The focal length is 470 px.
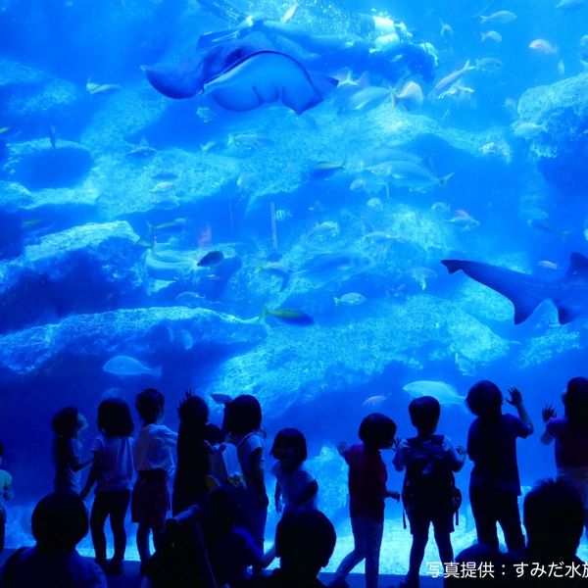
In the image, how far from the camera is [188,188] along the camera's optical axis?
14.2 metres

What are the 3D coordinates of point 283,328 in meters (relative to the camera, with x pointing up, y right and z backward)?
(-0.86, -0.25, -11.61)

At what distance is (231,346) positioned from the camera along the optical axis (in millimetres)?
10297

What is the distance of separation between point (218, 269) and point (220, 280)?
394 mm

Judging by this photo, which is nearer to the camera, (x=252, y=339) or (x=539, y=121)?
(x=252, y=339)

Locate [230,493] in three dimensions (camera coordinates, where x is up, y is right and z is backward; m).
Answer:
(-0.81, -0.26, -1.91)

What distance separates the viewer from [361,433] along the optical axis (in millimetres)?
2742

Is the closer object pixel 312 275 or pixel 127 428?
pixel 127 428

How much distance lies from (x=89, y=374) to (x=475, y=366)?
8.78 metres

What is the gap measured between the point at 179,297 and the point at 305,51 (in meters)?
8.59

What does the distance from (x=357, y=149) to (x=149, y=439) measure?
13630 millimetres

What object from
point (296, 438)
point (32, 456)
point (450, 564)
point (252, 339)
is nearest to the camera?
point (450, 564)

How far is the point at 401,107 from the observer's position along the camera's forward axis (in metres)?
16.3

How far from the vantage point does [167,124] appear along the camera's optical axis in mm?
17234

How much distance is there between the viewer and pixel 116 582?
2.81 metres

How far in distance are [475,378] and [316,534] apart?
11356 mm

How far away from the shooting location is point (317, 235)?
1300cm

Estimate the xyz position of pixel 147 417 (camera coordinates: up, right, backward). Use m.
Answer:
(-0.82, -0.97, -3.10)

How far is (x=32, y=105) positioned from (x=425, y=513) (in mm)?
19832

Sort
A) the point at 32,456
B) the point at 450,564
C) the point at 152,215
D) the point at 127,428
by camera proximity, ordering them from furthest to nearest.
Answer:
the point at 152,215, the point at 32,456, the point at 127,428, the point at 450,564

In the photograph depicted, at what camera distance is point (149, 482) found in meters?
3.05

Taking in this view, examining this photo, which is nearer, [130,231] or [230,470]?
[230,470]

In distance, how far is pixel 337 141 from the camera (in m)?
15.6
